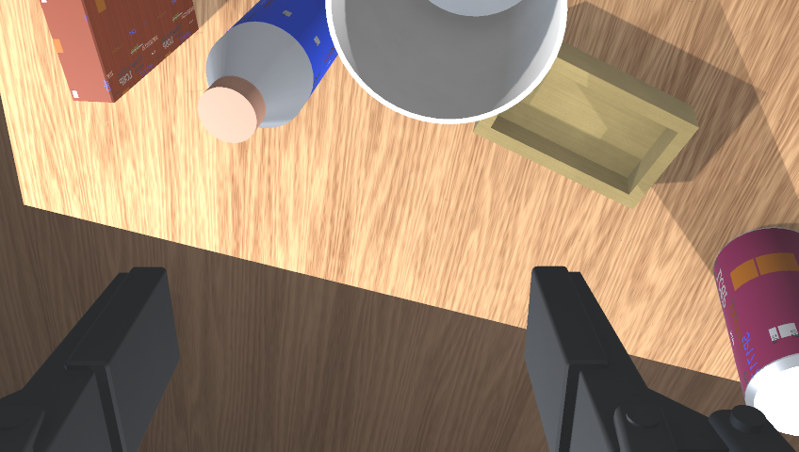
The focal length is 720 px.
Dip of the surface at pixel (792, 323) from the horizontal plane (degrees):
90 degrees
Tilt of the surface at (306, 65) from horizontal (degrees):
90 degrees
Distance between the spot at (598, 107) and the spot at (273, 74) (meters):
0.20 meters
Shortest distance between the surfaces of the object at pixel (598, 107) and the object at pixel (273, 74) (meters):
0.09 meters
